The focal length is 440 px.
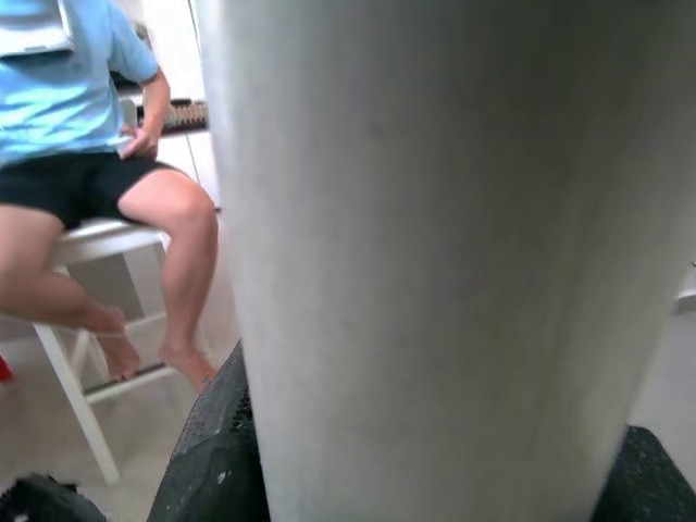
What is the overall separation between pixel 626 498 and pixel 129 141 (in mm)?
1164

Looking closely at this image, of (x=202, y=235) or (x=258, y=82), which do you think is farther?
(x=202, y=235)

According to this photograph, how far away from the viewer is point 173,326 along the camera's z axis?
0.993m

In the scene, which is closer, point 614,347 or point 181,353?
point 614,347

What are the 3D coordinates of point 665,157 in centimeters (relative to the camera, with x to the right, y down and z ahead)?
(3.2, -1.0, 4.5)

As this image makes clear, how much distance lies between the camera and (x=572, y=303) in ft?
0.161

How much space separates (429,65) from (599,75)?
1.6 centimetres

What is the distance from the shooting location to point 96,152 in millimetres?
996

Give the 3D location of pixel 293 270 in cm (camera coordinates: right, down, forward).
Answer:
(-0.7, 0.2, 5.2)

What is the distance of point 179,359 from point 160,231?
30.1 cm

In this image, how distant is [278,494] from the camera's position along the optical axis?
6.1cm

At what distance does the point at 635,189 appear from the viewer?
1.78 inches

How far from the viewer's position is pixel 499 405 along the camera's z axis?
0.175 feet

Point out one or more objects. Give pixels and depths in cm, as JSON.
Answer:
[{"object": "leg", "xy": [435, 250], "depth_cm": 4.7}, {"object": "white chair", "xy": [76, 250], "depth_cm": 93.4}]

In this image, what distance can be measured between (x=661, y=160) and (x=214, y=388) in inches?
2.71

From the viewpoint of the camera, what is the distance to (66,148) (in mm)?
961

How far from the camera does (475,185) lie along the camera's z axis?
0.044 metres
